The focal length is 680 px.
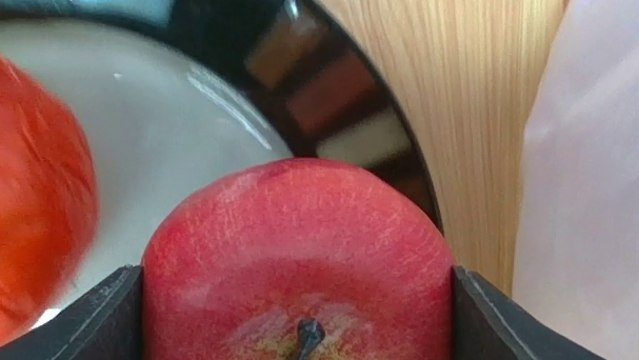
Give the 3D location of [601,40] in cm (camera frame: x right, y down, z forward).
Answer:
(9.4, -4.6, 23.2)

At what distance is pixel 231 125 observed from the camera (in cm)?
19.8

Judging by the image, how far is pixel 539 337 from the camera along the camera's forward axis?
103 millimetres

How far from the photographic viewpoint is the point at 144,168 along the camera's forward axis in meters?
0.197

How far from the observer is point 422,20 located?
219 mm

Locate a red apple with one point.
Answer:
[300,337]

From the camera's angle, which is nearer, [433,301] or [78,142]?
[433,301]

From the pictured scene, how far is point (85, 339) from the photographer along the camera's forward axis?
0.103 metres

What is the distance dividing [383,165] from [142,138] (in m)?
0.070

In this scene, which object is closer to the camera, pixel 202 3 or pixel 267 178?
pixel 267 178

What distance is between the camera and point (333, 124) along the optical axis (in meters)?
0.195

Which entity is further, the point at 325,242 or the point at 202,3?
the point at 202,3

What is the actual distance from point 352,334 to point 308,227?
0.021 metres

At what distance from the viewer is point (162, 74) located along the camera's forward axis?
0.192 m

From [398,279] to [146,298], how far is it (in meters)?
0.049

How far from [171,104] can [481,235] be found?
0.365ft

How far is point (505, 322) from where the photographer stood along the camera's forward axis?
0.109 meters

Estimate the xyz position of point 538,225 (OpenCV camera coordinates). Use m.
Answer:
(0.075, 0.016, 0.235)
